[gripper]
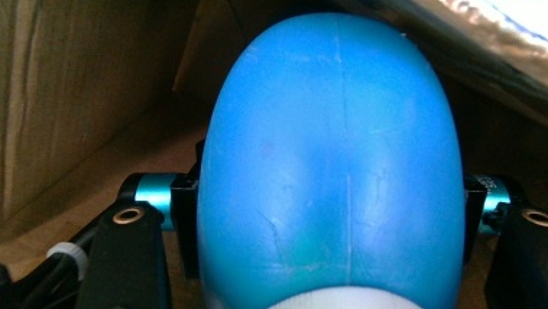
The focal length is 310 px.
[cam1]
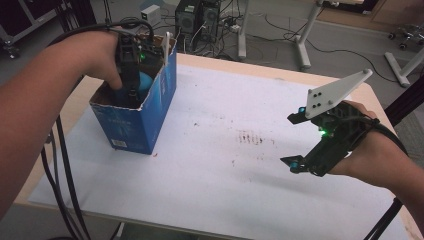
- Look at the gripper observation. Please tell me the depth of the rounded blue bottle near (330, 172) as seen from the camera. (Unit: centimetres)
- approx. 6.4 cm
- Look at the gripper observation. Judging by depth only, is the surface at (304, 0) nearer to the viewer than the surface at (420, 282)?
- no
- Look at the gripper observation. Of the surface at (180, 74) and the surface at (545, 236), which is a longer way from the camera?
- the surface at (180, 74)
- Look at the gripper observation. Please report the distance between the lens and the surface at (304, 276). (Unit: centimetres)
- approx. 6.1 cm
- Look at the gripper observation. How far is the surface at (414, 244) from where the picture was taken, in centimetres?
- approx. 6.2 cm
